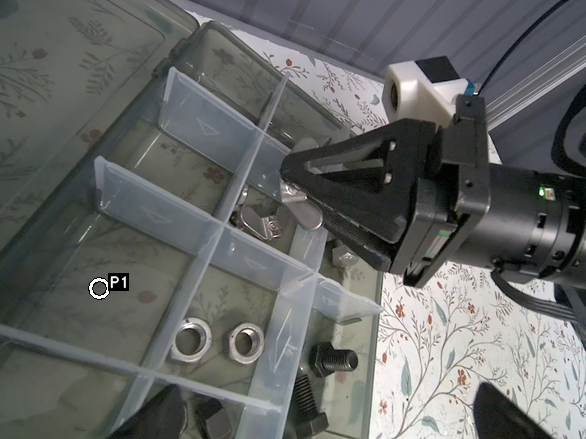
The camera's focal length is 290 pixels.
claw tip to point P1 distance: 149 mm.
